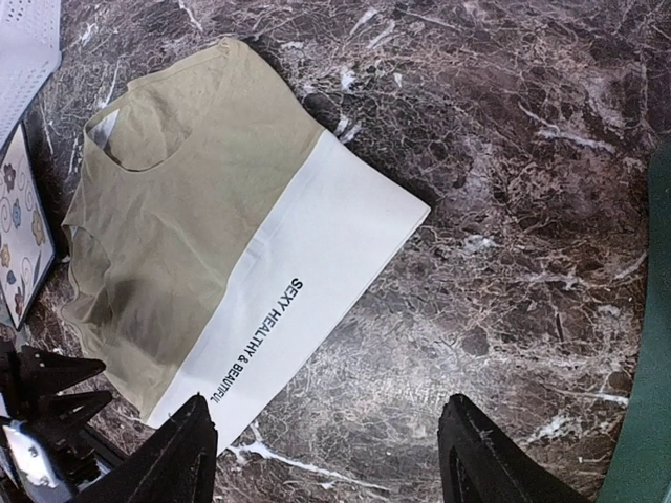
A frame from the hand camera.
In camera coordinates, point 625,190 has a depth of 5.7in.
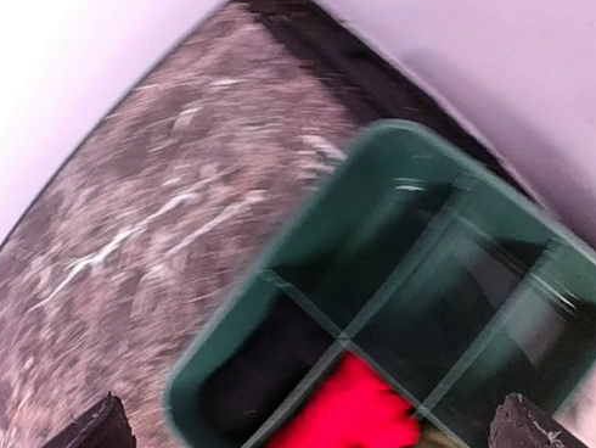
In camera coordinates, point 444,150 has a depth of 8.2in.
